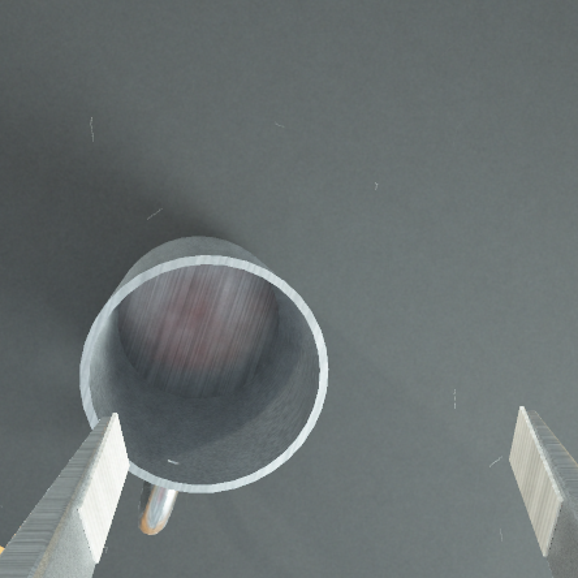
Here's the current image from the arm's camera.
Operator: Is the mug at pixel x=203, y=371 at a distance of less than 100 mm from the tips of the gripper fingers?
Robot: no
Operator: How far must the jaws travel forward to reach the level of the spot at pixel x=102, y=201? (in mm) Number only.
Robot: 176
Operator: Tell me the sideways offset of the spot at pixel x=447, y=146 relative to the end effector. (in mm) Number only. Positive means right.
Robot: 68
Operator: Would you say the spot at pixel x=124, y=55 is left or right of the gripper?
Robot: left
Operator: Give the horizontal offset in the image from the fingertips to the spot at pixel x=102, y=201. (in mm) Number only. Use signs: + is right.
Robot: -99
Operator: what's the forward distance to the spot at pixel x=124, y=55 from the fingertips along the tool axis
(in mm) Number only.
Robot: 203
